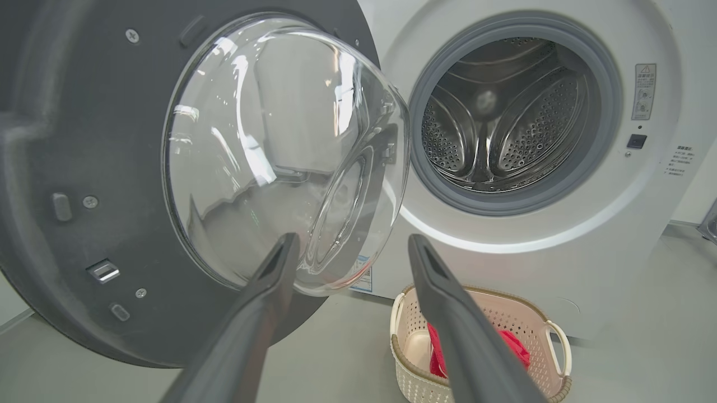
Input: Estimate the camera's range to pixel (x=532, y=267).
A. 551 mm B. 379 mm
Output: A.
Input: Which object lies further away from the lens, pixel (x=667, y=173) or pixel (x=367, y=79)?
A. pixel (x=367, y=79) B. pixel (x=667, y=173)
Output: B.
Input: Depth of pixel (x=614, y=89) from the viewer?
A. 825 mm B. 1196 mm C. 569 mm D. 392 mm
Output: D.
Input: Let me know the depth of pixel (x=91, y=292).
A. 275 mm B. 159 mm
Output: B.
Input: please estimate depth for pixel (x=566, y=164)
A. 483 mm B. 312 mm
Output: A.
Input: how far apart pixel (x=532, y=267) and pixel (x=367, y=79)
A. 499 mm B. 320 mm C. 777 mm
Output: A.
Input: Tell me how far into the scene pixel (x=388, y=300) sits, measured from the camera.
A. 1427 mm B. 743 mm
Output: B.
